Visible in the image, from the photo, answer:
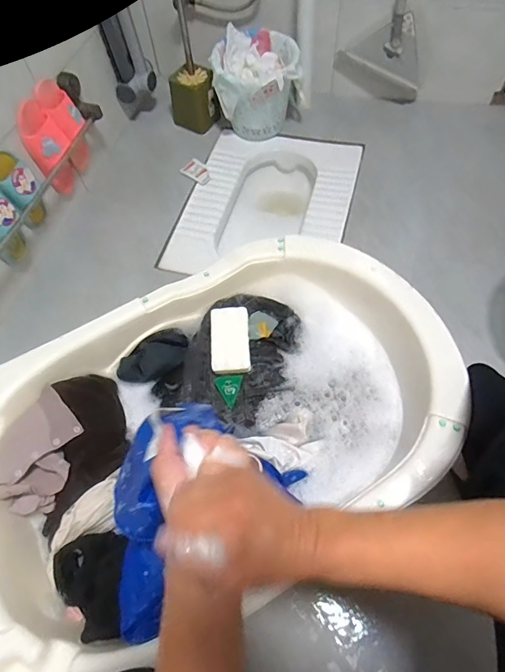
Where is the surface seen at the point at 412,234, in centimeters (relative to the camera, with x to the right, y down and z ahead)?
(41.5, -26.3, 114.9)

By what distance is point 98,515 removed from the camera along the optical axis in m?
0.65

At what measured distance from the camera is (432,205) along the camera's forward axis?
1201mm

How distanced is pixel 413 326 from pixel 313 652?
21.24 inches

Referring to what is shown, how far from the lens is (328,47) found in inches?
52.57

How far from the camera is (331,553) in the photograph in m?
0.32

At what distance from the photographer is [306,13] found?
120.0 cm

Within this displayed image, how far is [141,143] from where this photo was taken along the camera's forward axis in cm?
134.8

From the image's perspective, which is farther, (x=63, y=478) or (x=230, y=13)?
(x=230, y=13)

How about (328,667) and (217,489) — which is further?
(328,667)

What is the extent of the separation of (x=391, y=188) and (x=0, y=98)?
962mm

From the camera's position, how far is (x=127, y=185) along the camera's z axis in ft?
4.06

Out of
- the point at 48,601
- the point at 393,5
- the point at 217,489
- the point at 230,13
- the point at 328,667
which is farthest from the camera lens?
the point at 230,13

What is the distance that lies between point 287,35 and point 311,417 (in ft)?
3.56

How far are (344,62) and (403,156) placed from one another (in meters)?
0.35

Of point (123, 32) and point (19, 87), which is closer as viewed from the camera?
point (19, 87)

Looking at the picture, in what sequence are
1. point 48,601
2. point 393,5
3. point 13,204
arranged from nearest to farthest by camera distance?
point 48,601
point 13,204
point 393,5

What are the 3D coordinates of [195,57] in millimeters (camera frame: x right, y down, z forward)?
(-183, -896, 1418)

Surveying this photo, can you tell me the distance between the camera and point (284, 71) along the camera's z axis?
1.17 meters

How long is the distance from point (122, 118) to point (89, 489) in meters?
1.13

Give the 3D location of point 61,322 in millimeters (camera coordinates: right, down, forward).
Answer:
(-468, -32, 1084)

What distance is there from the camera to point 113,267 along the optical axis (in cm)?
112.8

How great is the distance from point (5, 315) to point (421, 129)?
4.156 feet
